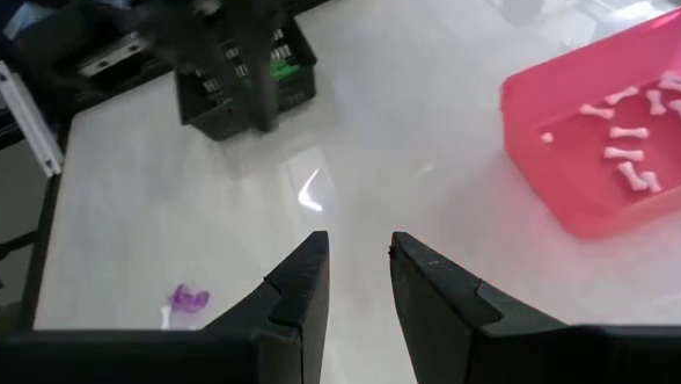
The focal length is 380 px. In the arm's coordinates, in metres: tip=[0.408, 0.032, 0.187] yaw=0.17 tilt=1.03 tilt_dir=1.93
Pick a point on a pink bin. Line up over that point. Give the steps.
Pink bin: pixel (613, 133)
Where the gripper would land: (433, 375)
Error right in the image ≈ 0.171 m
Error up in the image ≈ 0.168 m
Image right, in the arm's axes = (cos(yaw), sin(yaw)) = (cos(0.17), sin(0.17)) = (0.986, 0.169)
Image up, in the arm's axes = (-sin(yaw), cos(yaw)) = (-0.169, 0.986)
Move = error right · image right + error up · image up = 0.171 · (0.986, 0.169) + 0.168 · (-0.169, 0.986) = (0.140, 0.195) m
New position = tip + move = (0.408, 0.032) + (0.140, 0.195) = (0.548, 0.227) m
Distance to move = √(0.140² + 0.195²) = 0.240 m
Lined up to begin with (within 0.02 m)? 0.240 ≥ 0.02, so no
